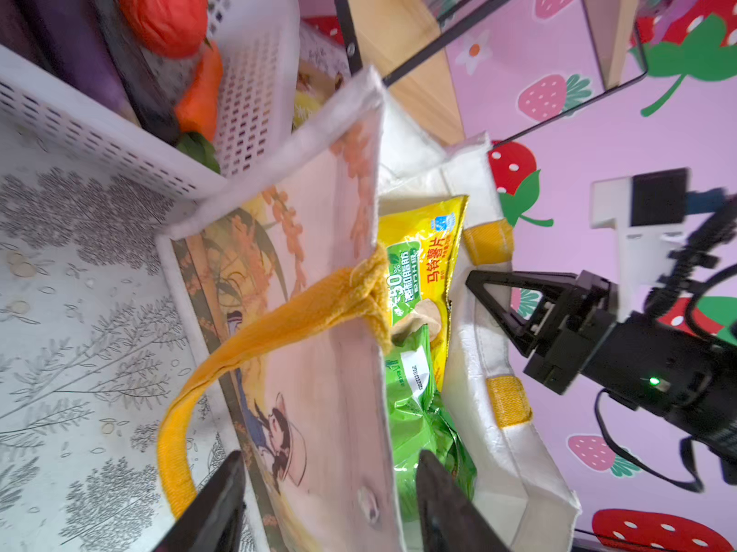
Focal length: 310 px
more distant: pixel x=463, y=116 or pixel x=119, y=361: Pixel x=463, y=116
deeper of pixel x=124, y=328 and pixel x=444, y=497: Pixel x=124, y=328
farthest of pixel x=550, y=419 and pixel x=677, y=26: Pixel x=550, y=419
